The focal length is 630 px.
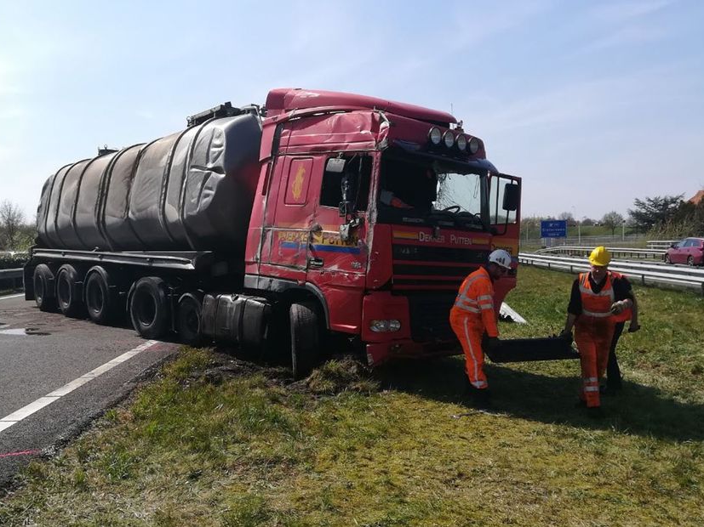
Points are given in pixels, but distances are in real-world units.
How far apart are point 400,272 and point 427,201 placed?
2.94 ft

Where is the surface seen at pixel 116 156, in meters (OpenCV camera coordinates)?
(-4.23, -1.92, 11.09)

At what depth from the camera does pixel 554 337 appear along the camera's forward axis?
607 centimetres

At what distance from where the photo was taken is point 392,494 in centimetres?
363

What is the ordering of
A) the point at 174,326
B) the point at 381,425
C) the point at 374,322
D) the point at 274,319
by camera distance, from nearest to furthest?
the point at 381,425 < the point at 374,322 < the point at 274,319 < the point at 174,326

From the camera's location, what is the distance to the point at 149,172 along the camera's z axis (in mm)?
9774

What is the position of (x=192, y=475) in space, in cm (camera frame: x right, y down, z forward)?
(-99, 131, 385)

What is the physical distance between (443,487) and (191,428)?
6.47 ft

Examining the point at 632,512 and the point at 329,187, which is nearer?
the point at 632,512

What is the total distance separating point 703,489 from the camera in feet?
12.8

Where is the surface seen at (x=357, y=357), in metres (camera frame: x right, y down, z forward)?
(0.05, 0.99, 6.63)

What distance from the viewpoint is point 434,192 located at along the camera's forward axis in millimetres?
6584

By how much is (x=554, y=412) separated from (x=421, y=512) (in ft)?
8.85

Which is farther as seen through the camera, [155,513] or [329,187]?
[329,187]

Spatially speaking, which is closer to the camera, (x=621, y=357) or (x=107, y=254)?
(x=621, y=357)

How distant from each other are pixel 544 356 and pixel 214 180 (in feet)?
15.4

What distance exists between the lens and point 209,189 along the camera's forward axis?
8264 mm

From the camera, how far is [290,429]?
190 inches

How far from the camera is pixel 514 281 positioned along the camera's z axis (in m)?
7.27

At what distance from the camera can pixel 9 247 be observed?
127ft

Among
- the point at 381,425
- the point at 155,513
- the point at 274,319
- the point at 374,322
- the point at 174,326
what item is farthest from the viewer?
the point at 174,326

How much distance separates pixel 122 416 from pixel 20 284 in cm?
1880

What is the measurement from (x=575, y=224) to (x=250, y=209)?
254ft
